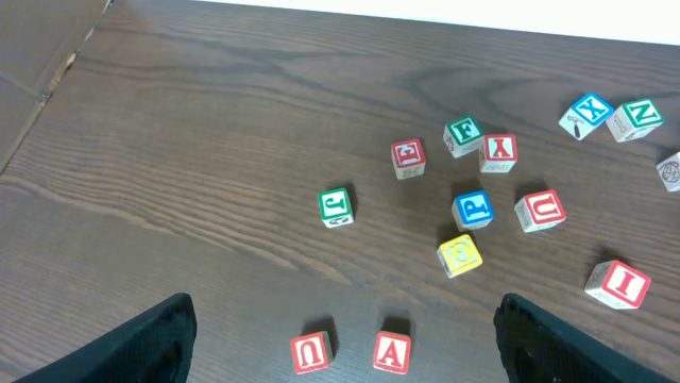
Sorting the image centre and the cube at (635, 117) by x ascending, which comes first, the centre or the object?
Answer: the centre
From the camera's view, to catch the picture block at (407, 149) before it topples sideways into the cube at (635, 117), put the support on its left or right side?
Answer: right
